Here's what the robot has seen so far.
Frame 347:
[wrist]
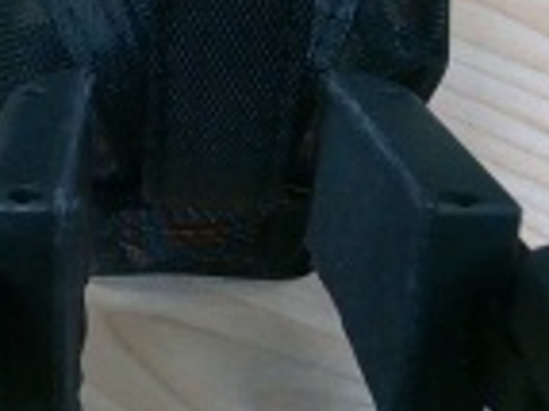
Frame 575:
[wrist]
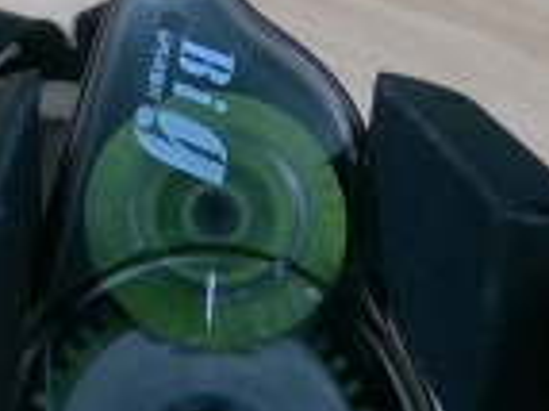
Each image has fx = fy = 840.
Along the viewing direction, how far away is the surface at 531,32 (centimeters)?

28.4 cm

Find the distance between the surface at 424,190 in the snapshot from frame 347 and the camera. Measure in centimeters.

7.8 cm

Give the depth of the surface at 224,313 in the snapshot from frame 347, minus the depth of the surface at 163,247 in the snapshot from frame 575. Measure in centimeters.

8.1 cm

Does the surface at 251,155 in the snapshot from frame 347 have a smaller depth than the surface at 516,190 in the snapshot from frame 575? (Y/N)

N

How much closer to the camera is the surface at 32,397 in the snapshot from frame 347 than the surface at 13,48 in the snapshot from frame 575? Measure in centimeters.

11.0 cm

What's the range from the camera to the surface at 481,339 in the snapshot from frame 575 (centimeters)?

7.9 cm

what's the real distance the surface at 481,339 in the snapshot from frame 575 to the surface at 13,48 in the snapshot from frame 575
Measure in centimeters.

14.2 cm

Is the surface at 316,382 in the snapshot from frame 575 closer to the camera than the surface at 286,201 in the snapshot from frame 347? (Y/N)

Y

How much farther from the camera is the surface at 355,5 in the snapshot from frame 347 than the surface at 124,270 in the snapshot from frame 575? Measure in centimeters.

3.6 cm

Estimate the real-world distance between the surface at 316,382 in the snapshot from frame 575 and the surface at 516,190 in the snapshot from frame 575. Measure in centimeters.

2.5 cm

